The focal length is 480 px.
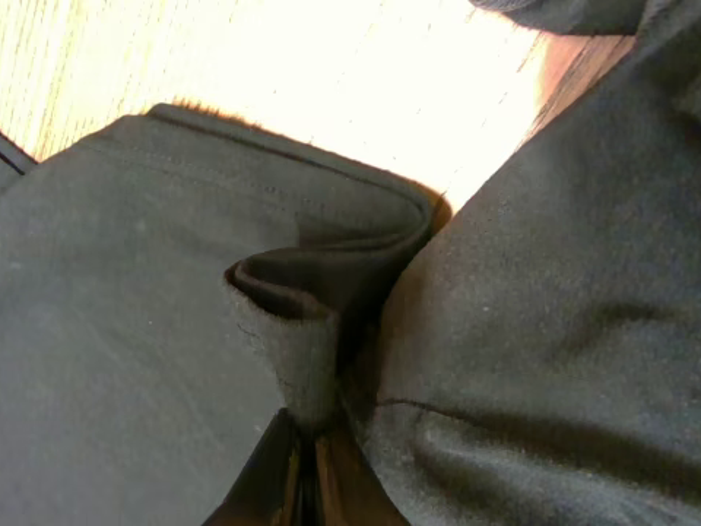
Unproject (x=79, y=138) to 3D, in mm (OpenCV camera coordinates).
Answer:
(-114, -53, 189)

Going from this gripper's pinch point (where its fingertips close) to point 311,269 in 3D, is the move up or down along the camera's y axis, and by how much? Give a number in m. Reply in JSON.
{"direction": "up", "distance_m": 0.032}

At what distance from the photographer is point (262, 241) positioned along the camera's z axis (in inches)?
6.76

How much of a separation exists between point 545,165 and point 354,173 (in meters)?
0.06

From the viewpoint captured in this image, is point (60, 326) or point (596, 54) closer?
point (596, 54)

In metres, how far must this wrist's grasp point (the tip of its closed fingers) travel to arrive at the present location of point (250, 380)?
0.10

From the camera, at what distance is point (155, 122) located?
175mm

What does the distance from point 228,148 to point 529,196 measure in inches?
4.01

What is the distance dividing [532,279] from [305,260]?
0.07m

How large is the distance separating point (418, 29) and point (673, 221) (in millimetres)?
86

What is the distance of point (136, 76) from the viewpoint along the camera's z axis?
17.3 cm

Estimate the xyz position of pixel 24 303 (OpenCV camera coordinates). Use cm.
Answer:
(-16.4, 2.0, 22.3)

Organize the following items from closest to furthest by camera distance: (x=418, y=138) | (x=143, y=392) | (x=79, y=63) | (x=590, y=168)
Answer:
1. (x=590, y=168)
2. (x=418, y=138)
3. (x=79, y=63)
4. (x=143, y=392)

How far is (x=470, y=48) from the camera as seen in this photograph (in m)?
0.14

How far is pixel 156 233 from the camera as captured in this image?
0.19m

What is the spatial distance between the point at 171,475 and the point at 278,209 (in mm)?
147

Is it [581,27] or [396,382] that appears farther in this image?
[396,382]

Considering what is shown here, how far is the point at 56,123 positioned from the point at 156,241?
69 millimetres

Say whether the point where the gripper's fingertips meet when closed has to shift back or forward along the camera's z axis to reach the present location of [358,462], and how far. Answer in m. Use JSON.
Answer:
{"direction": "back", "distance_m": 0.025}

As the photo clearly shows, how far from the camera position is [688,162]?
0.396 feet

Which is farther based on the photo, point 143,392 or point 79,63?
point 143,392

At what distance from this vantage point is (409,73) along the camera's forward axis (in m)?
0.14

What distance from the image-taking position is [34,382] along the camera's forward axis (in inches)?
9.30

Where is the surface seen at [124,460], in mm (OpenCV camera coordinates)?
(-114, 100, 229)

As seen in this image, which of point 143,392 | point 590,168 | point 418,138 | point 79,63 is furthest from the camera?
point 143,392

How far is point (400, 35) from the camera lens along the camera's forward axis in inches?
5.64

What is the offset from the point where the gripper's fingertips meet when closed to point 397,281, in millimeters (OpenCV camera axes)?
(24, -29, 62)
